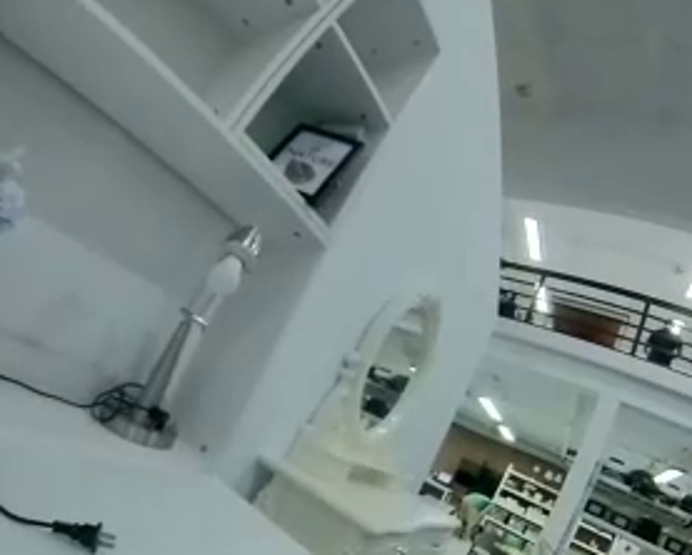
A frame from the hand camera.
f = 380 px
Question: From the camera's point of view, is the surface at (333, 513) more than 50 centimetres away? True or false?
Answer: true

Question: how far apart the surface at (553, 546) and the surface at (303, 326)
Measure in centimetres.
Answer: roughly 332.0 centimetres

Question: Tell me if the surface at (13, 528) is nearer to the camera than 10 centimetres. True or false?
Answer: false

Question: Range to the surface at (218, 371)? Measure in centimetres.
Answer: Roughly 73.7 centimetres.

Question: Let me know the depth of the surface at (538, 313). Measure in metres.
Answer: I'd say 3.961 metres.

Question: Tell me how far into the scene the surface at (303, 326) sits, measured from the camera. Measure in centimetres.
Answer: 108.1 centimetres or so.

